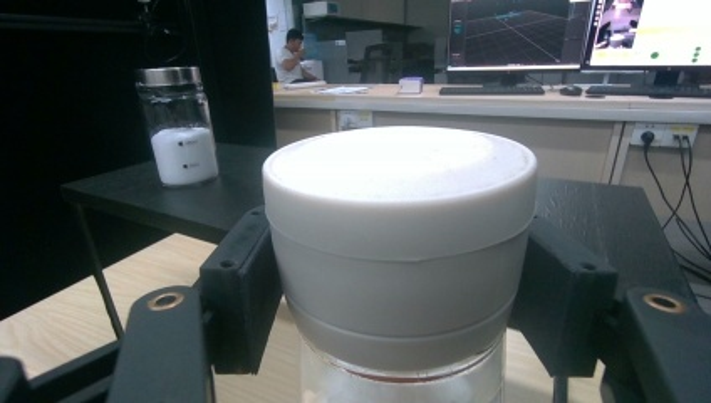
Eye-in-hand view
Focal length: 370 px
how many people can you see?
there's one person in the background.
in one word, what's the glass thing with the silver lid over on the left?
jar
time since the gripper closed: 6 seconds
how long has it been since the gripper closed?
6 seconds
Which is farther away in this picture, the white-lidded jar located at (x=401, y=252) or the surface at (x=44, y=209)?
surface at (x=44, y=209)
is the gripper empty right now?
no, it's holding something with a white top.
